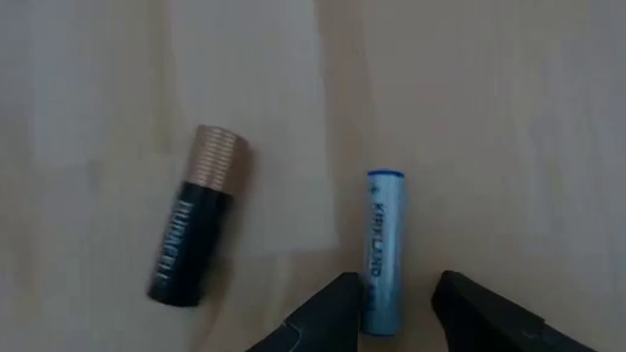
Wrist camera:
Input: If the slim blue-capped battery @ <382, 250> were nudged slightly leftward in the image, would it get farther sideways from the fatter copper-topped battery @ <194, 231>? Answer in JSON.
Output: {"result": "no"}
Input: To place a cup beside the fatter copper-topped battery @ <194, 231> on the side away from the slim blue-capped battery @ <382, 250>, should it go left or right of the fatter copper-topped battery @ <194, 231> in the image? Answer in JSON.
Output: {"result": "left"}
